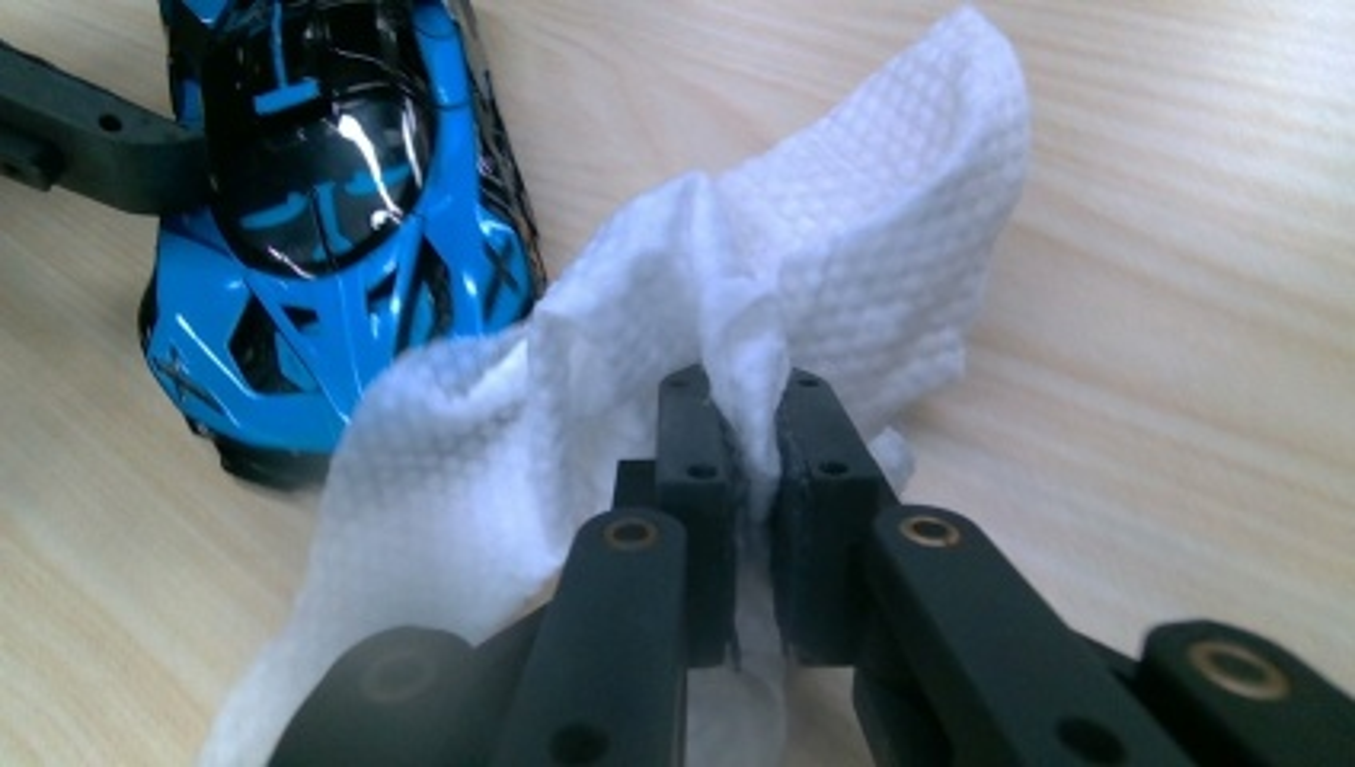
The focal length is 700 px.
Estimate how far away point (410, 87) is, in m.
0.131
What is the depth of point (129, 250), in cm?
15.8
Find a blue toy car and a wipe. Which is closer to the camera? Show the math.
Blue toy car: at (349, 254), depth ~ 11.8 cm
Wipe: at (803, 263), depth ~ 8.9 cm
Depths: 8.9 < 11.8
Closer to the camera: wipe
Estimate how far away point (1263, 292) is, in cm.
12.0
